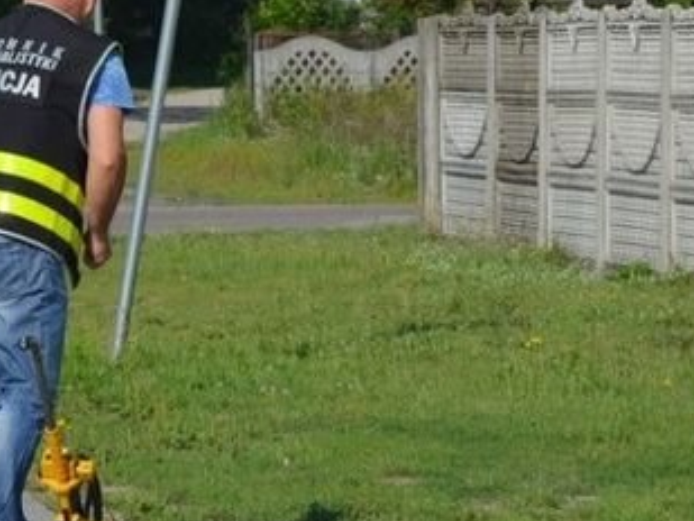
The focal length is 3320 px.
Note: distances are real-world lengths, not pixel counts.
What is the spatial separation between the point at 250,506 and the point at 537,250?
11438 mm

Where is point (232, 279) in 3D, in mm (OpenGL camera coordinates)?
(-712, -119, -20613)

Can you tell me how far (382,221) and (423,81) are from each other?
3.00 m

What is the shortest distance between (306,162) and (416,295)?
17110 mm

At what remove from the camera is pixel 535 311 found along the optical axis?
1756 centimetres

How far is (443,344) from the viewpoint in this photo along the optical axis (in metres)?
15.8

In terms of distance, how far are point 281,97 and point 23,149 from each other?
107 feet

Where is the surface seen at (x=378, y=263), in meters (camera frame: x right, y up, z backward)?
(0.20, -0.02, -21.44)

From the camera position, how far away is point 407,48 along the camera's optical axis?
43.9 m

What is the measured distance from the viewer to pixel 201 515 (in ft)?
35.4

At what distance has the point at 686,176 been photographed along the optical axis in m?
19.6

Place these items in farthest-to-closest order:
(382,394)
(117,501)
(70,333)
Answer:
1. (70,333)
2. (382,394)
3. (117,501)

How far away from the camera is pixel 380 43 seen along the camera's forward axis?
4774cm

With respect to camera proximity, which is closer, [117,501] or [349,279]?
[117,501]

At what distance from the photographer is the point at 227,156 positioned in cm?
3735

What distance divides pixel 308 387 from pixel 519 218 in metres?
8.82

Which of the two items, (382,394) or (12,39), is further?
(382,394)

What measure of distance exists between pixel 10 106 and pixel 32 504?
7.73 ft

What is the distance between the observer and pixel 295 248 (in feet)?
76.5

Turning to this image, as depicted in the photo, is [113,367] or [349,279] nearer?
[113,367]

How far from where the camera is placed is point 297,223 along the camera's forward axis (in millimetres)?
28066

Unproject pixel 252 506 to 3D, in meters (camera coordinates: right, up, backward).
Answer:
(-0.31, -0.81, -10.88)

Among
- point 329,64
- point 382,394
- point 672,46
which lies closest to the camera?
point 382,394
